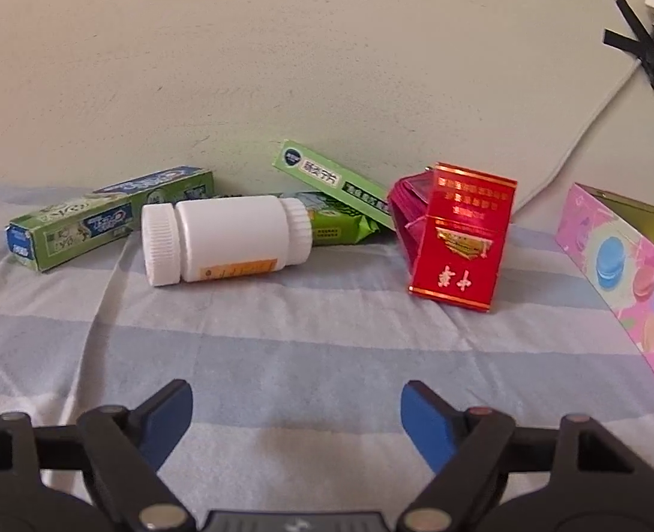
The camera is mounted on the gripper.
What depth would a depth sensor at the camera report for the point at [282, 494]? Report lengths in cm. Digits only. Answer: 15.1
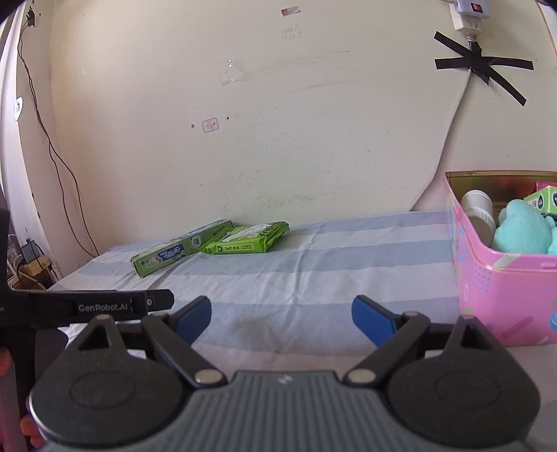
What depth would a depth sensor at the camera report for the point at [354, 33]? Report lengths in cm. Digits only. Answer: 31.0
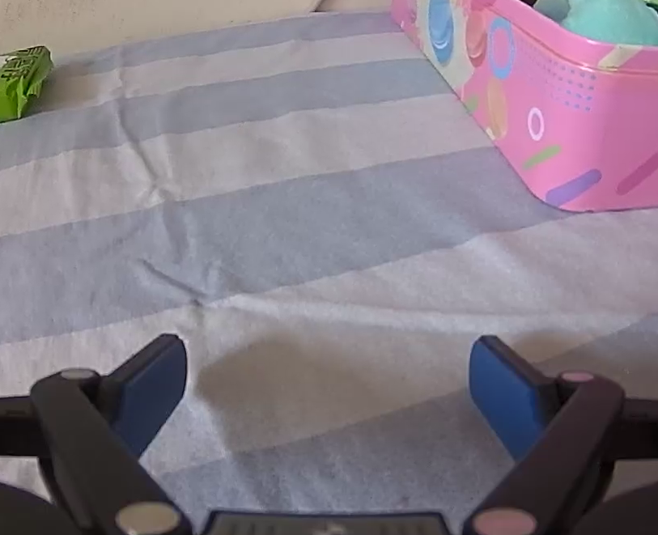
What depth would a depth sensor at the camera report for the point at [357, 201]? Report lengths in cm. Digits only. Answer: 23.7
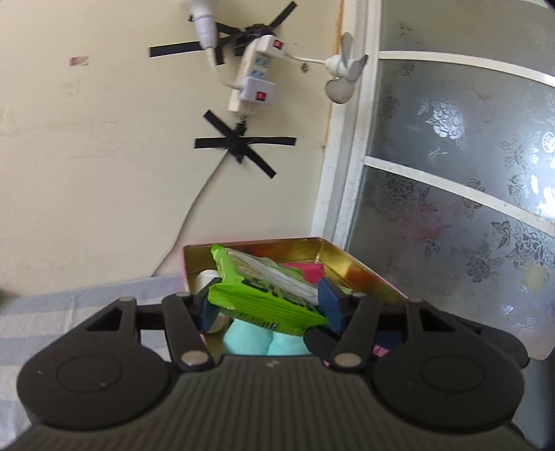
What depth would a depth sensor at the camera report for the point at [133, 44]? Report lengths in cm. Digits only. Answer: 29.5
